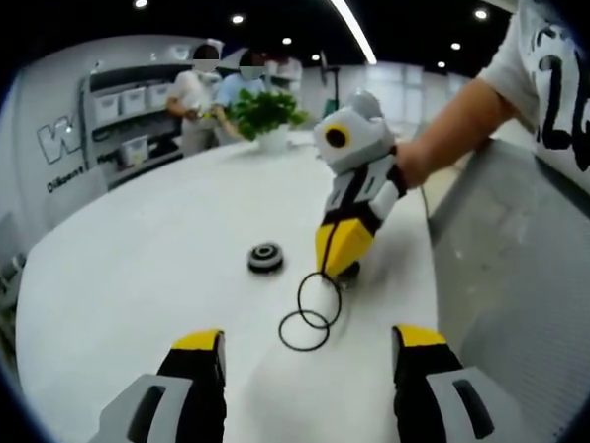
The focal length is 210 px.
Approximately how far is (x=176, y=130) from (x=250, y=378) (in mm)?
3132

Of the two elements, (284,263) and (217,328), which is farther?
(284,263)

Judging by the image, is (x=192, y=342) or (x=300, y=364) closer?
(x=192, y=342)

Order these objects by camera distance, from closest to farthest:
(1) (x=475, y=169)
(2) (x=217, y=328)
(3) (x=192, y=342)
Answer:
(3) (x=192, y=342), (2) (x=217, y=328), (1) (x=475, y=169)

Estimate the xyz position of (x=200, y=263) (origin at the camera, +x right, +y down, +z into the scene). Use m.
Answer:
(-0.124, 0.052, 0.251)

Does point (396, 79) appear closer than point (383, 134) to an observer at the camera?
No

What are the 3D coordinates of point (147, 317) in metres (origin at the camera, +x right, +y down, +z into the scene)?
(-0.160, 0.099, 0.169)

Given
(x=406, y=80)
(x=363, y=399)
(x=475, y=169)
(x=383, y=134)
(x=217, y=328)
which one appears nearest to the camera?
(x=363, y=399)

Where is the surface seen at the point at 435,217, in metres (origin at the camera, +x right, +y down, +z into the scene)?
(0.251, -0.011, 0.320)

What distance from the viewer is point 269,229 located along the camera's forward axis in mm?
317

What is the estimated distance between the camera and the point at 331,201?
0.220 m

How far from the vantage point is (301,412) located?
0.100m

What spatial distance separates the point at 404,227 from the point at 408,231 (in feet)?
0.041

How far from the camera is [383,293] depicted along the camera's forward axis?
0.634 feet

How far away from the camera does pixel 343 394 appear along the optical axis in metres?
0.109

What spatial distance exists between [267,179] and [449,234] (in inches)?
17.15

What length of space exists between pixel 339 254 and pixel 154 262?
0.259m

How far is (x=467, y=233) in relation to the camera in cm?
23.2

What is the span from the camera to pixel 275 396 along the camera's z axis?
111 millimetres

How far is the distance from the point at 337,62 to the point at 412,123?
100.53 inches

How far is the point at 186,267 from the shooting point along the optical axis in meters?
0.245

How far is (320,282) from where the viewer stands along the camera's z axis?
21.5cm

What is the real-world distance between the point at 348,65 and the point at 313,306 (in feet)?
19.911
